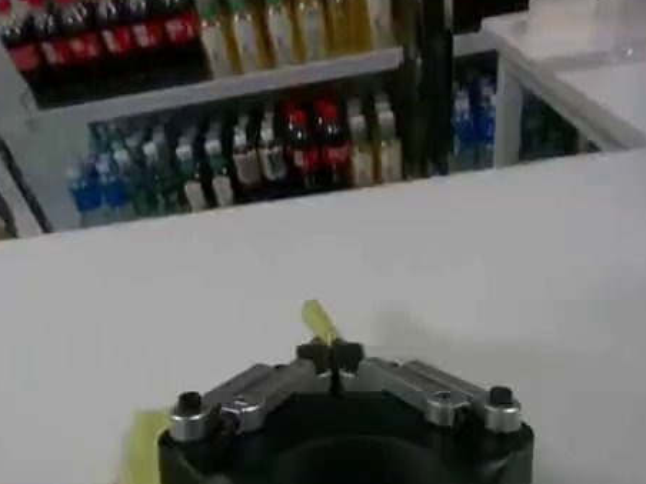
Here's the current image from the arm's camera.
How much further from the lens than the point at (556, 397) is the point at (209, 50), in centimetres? 81.9cm
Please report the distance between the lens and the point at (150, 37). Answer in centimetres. 103.1cm
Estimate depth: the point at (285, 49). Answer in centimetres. 105.0cm
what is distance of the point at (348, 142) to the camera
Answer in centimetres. 115.7cm
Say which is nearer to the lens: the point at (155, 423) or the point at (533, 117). the point at (155, 423)
